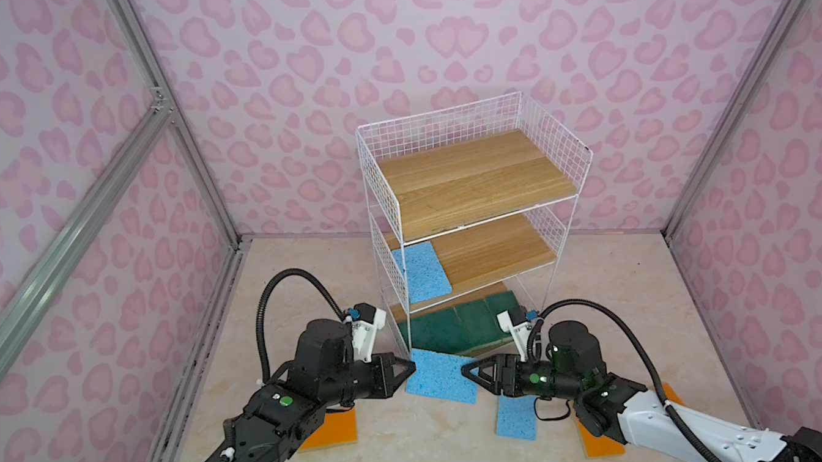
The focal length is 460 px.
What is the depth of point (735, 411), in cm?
92.4
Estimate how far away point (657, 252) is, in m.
1.212
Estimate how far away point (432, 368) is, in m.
0.776
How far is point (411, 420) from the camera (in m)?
0.909
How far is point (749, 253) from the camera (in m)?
0.989
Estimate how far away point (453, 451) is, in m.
0.871
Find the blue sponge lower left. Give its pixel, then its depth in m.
(426, 276), 0.804 m
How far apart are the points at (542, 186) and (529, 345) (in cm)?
25.3
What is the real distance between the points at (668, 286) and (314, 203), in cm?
91.5
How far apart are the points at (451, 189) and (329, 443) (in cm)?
53.0
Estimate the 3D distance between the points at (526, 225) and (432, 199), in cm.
26.7
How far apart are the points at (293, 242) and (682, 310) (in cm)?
98.4
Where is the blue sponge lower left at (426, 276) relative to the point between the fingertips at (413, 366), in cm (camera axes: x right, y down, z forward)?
2.2, -15.2, 3.0
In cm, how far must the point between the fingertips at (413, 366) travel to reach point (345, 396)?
15.2
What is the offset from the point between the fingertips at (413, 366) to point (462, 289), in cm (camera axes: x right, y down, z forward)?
8.4, -12.9, 2.9
